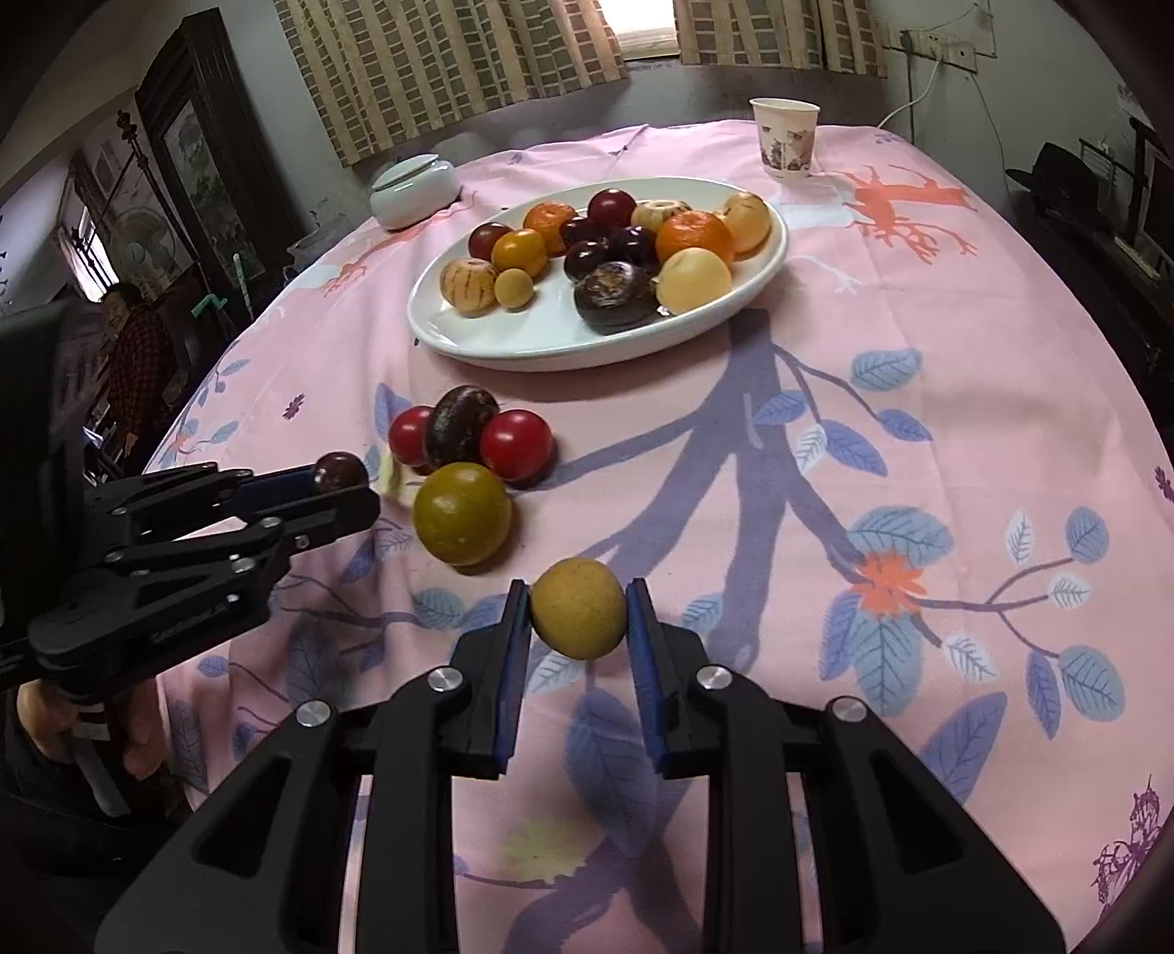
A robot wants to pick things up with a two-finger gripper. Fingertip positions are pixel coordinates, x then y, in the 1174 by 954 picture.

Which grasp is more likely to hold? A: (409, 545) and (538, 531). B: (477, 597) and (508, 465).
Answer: A

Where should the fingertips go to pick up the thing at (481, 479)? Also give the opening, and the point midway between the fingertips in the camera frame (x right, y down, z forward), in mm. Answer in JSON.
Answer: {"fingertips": [[416, 575], [528, 476]], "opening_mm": 61, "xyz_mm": [-44, 18, 176]}

